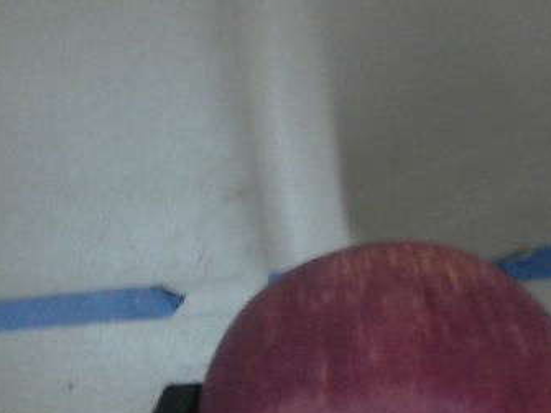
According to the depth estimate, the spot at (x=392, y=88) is 19.9 cm from the camera.
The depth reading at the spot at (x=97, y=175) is 21.9 cm.
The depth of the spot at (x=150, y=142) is 21.4 cm.
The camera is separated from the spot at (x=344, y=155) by 20.7 cm.
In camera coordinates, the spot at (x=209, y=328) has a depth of 22.9 cm.
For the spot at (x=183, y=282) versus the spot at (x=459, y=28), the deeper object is the spot at (x=183, y=282).
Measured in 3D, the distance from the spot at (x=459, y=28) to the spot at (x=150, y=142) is 8.9 cm.
